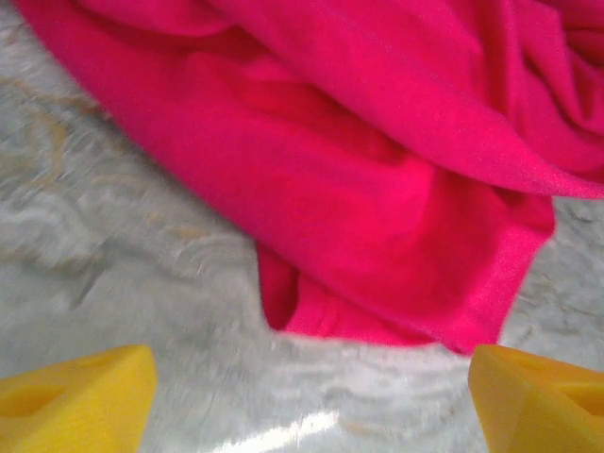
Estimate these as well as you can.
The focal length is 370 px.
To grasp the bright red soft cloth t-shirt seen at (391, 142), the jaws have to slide right.
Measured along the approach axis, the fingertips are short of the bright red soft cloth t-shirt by 8.1 cm.
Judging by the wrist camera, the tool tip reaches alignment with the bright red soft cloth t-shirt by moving up.
